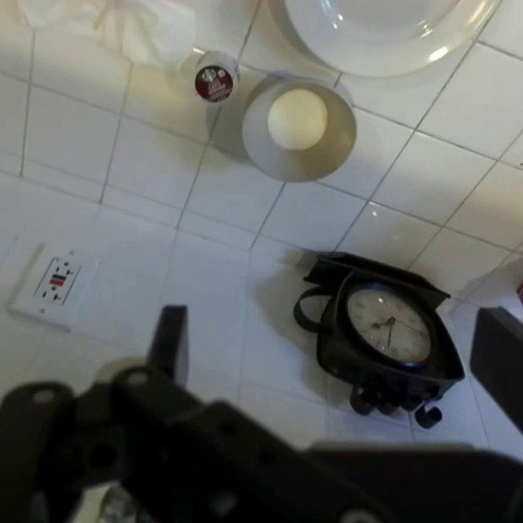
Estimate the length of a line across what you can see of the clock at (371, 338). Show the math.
Real size ≈ 21.6 cm
Edge pixels: (294, 316), (462, 365)
Apparent size = √((462 - 294)² + (365 - 316)²) = 175 px
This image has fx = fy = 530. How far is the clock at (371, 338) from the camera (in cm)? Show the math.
Distance from the camera = focal length · real size / apparent size = 530 · 21.6 / 175 = 65.4 cm
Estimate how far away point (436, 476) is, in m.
0.089
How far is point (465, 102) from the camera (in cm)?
59.6
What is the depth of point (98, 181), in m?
0.716
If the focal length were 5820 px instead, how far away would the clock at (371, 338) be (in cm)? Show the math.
Distance from the camera = focal length · real size / apparent size = 5820 · 21.6 / 175 = 718.4 cm
